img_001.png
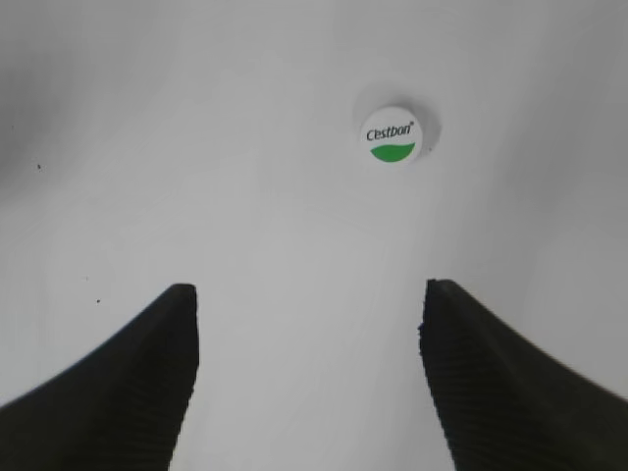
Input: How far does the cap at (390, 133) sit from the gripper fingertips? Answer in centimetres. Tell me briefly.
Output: My estimate: 12.4 cm.
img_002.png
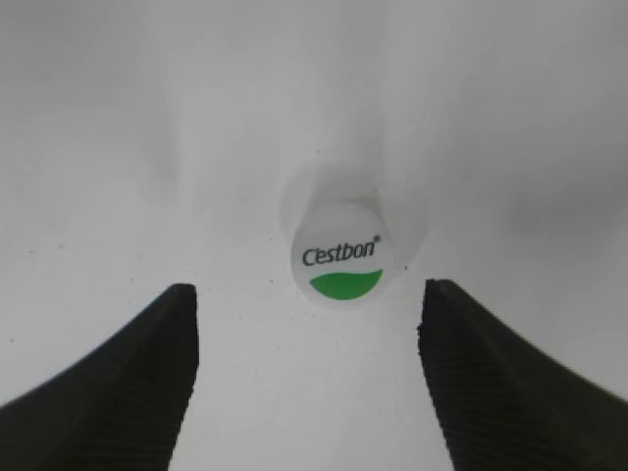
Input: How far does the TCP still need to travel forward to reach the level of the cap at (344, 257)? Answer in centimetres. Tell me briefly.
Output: Still 1.1 cm.
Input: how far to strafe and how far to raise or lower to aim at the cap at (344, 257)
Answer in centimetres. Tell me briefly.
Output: Roughly 0.9 cm to the right and 1.1 cm up.
